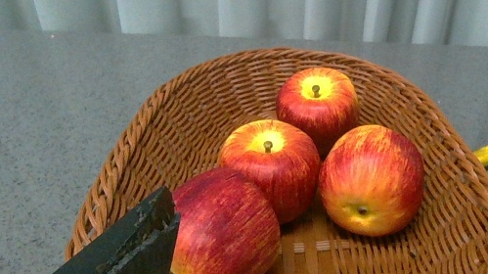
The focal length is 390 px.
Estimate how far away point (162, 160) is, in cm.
29.4
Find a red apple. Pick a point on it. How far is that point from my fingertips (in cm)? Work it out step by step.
Where the fingertips would meet: at (329, 192), depth ≈ 10.2 cm
Red apple: at (270, 151), depth ≈ 25.2 cm
Forward = object depth − fingertip depth = 25.2 − 10.2 = 15.0 cm
Right of the fingertips ≈ -2.5 cm
Down from the fingertips ≈ 0.5 cm
Distance = √(forward² + right² + down²) = √(15.0² + (-2.5)² + 0.5²) = 15.2 cm
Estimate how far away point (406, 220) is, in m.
0.24
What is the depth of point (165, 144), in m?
0.31
